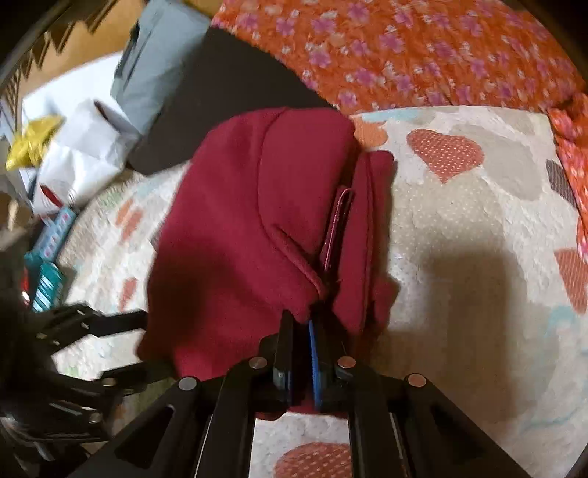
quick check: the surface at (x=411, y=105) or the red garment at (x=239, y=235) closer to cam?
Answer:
The red garment at (x=239, y=235).
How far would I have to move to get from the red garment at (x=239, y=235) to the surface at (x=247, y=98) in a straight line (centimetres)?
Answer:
32.2 cm.
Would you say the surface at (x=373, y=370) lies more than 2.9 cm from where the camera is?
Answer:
Yes.
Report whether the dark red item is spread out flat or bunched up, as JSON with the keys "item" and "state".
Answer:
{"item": "dark red item", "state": "bunched up"}
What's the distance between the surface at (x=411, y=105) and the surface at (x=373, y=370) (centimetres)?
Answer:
37.4 cm.
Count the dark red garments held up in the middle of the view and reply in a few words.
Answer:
Just one
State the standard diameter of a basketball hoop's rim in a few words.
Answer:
18 inches (about 46 cm)
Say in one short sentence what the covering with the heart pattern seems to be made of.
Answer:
It seems to be made of woven fabric, perhaps cotton.
